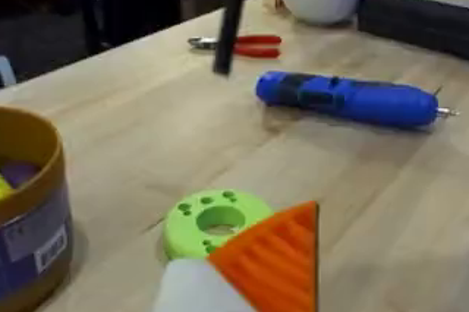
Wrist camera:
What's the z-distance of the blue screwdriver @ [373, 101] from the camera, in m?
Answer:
about 0.579 metres
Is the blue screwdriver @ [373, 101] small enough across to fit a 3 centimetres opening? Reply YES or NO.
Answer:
NO
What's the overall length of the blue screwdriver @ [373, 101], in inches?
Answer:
about 9.4 inches
